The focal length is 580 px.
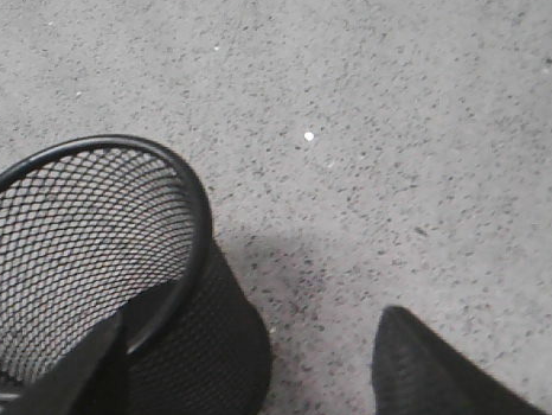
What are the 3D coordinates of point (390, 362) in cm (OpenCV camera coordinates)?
(2.0, 2.7, 10.5)

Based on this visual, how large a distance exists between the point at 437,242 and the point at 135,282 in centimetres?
13.4

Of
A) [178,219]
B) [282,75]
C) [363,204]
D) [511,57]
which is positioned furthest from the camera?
[282,75]

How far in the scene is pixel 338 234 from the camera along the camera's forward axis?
0.879 ft

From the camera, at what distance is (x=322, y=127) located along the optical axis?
309 mm

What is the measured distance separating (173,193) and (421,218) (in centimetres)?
12.0

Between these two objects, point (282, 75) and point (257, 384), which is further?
point (282, 75)

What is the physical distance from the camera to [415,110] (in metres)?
0.302

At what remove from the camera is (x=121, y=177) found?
0.202 meters

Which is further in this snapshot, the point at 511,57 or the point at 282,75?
the point at 282,75

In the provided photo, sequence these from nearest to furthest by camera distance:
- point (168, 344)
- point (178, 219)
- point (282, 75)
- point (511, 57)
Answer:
point (168, 344), point (178, 219), point (511, 57), point (282, 75)

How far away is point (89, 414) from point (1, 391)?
0.072m

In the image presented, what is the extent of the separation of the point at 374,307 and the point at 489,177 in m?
0.083

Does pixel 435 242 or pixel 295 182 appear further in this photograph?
pixel 295 182

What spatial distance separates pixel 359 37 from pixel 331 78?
0.122ft

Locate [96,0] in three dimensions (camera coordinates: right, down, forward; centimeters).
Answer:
(-13.8, -15.9, 43.9)

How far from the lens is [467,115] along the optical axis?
0.293 meters

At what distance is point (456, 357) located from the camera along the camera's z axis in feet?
0.307

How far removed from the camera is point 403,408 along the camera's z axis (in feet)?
0.327

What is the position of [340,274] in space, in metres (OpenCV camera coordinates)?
(0.028, 0.029, 0.255)

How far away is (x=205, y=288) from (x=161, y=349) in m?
0.022

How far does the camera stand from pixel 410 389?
0.095 meters

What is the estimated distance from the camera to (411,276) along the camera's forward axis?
247 mm
